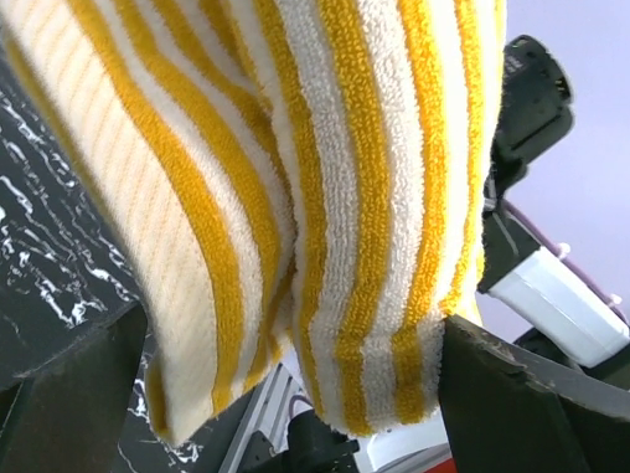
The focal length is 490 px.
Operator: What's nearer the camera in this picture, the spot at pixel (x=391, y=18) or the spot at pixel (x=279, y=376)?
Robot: the spot at pixel (x=391, y=18)
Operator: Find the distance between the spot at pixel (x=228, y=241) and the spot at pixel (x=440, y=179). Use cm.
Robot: around 5.0 centimeters
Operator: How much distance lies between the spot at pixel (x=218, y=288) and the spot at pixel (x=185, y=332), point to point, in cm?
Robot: around 1.3 centimeters
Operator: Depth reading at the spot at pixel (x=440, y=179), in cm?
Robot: around 11.1 centimeters
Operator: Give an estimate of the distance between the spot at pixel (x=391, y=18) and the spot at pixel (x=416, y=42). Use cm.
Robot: around 0.7 centimeters
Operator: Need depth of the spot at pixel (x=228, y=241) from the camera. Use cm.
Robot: around 10.8 centimeters
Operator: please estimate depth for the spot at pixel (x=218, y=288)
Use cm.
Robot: around 10.9 centimeters
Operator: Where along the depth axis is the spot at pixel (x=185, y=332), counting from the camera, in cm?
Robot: around 10.9 centimeters
